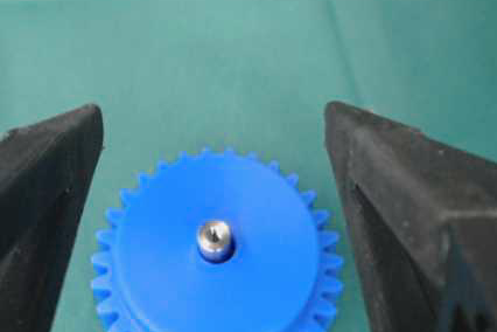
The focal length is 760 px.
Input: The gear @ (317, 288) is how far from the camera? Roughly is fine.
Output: 25cm
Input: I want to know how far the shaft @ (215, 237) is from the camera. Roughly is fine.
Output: 24cm
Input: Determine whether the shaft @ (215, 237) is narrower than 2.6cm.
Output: yes
